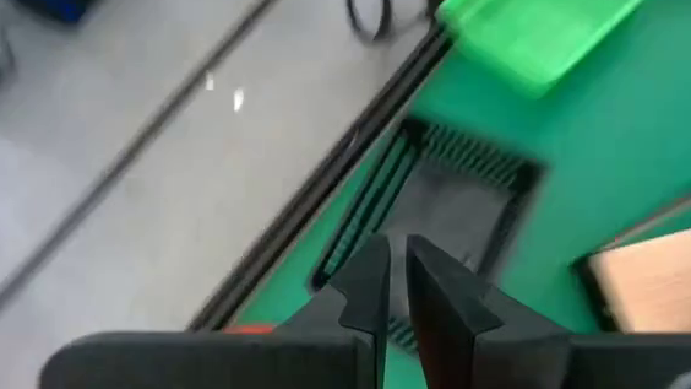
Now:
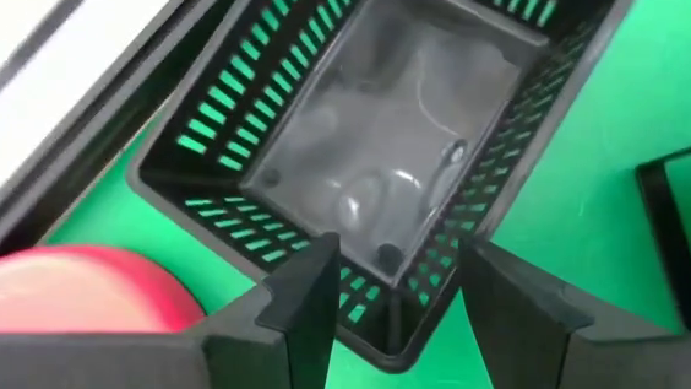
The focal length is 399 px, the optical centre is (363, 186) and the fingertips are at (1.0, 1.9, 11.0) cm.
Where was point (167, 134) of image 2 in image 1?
[323, 263]
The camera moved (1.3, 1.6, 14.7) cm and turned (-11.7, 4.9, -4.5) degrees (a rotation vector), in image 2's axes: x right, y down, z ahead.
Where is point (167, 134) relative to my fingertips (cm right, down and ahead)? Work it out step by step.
In image 1: (323, 263)
Lens distortion: small
With the camera's turn undone = (323, 263) rotated by (11.7, -4.9, 4.5) degrees = (286, 176)
Parallax in x = 286 - 167 = 119 px
Pixels from centre = 286 - 363 = -77 px
Depth = (focal length · move right - pixels from centre · move ahead) / parallax = (399 · 1.3 - (-77) · 14.7) / 119 = (518.7 - (-1131.9)) / 119 = 1650.6 / 119 = 13.9 cm
Right of the camera = (x - centre x) · depth / focal length = (167 - 363) · 13.9 / 399 = -6.8 cm
Down from the camera = (y - centre y) · depth / focal length = (134 - 186) · 13.9 / 399 = -1.8 cm
From the fingertips = (right, down, depth) - fingertips = (-6.8, -1.8, 13.9) - (1.0, 1.9, 11.0) = (-7.8, -3.7, 2.9) cm
If I closed now, would that point be between the fingertips? no
